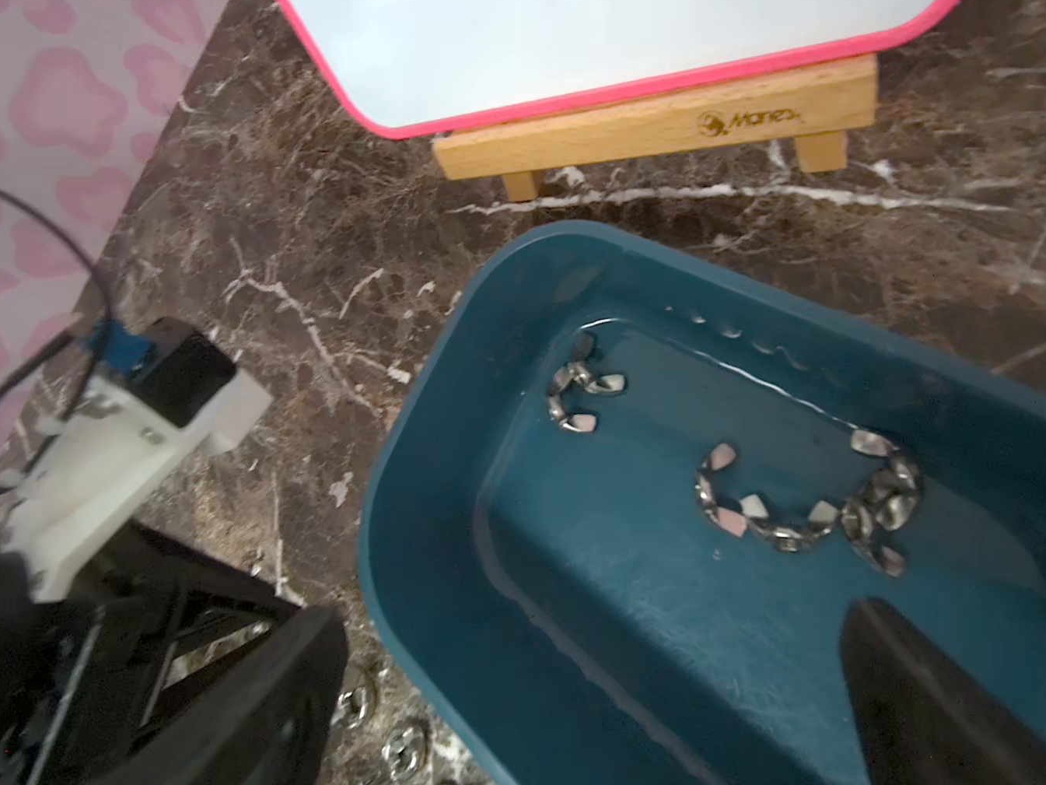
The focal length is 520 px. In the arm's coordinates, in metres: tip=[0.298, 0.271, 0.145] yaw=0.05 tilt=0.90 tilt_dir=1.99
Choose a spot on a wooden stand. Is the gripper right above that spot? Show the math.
Wooden stand: at (815, 101)
Going straight down, the gripper lands at: (721, 592)
Offset right in the picture ≈ 0.058 m
Offset up in the picture ≈ 0.154 m
Picture right, in the arm's axes = (cos(yaw), sin(yaw)) = (cos(0.05), sin(0.05)) = (0.999, 0.050)
Picture up, in the arm's axes = (-sin(yaw), cos(yaw)) = (-0.050, 0.999)
Move = offset right × picture right + offset up × picture up = 0.058 × (0.999, 0.050) + 0.154 × (-0.050, 0.999) = (0.050, 0.157) m
Target = tip + move = (0.298, 0.271) + (0.050, 0.157) = (0.348, 0.428) m
Distance to move = √(0.050² + 0.157²) = 0.165 m
Lined up (within 0.02 m)? 0.165 ≥ 0.02, so no
